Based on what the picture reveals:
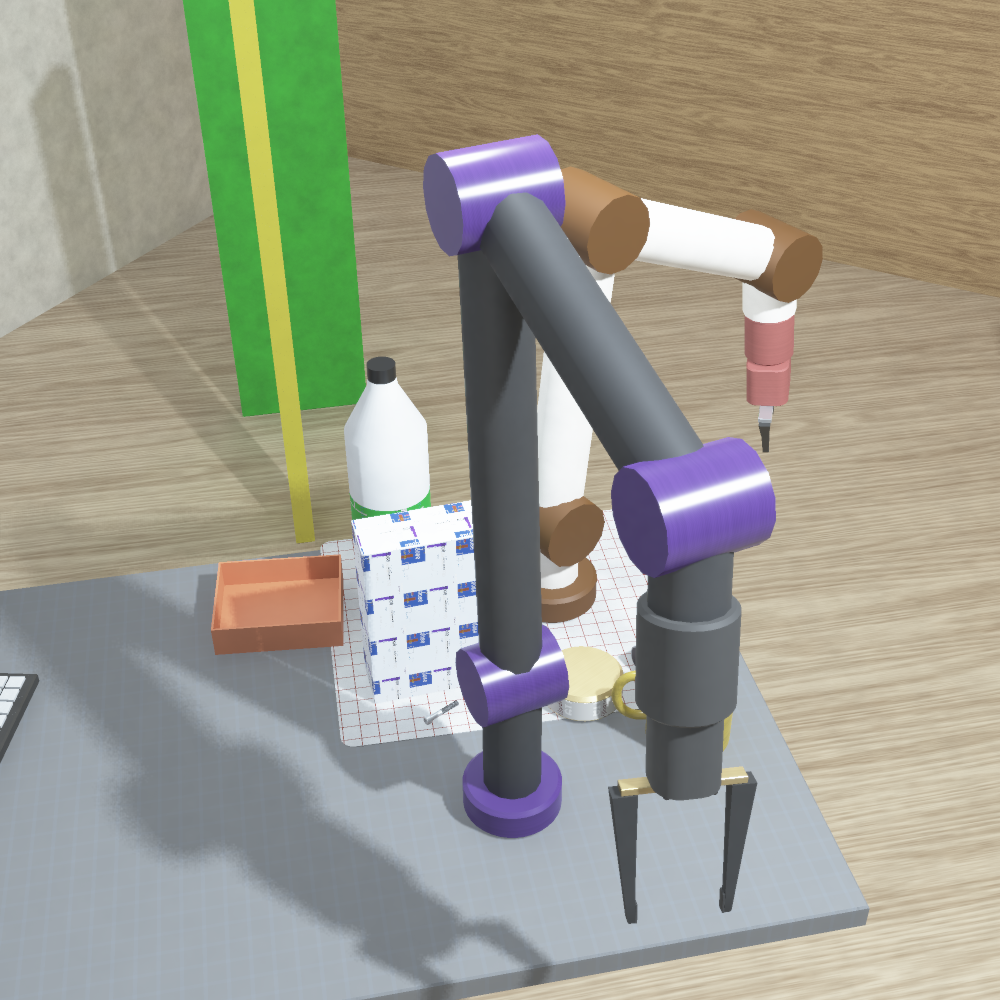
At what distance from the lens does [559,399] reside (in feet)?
4.56

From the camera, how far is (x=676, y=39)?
13.440ft

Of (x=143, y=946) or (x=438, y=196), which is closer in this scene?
(x=438, y=196)

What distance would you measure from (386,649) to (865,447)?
227.0cm

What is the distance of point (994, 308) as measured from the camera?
3.97 m

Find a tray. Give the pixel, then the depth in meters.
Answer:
(278, 604), 1.554 meters

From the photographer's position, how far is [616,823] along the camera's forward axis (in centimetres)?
95.5

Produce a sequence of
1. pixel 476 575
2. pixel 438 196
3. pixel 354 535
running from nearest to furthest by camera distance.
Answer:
pixel 438 196 → pixel 476 575 → pixel 354 535

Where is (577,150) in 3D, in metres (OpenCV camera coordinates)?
(0.257, -1.158, 4.468)

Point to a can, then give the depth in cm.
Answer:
(588, 684), 139.7 cm

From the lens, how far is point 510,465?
3.493 ft

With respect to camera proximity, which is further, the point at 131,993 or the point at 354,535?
the point at 354,535

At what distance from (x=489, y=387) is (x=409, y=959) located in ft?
1.68

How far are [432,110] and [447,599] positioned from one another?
360.8 centimetres

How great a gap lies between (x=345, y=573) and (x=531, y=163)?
2.497 feet

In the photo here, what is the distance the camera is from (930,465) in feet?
10.89

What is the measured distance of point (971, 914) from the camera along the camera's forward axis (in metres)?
2.26

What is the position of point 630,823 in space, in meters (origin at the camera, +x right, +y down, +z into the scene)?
(0.093, 0.229, 0.956)

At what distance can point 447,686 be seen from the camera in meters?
1.44
